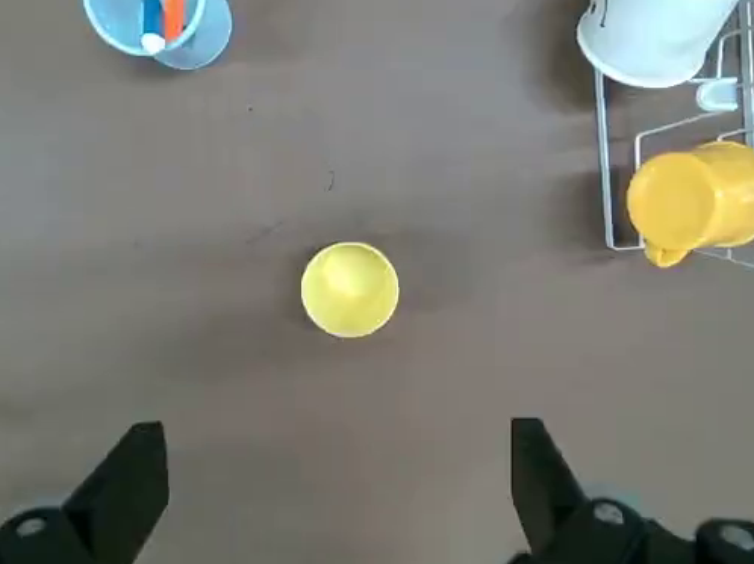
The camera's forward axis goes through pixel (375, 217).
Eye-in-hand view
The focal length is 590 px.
In the camera frame (x right, y down, z forward), what are the coordinates of the yellow IKEA cup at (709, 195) if the origin is placed at the point where the gripper's fingertips meet? Use metres.
=> 0.219, -0.068, 0.212
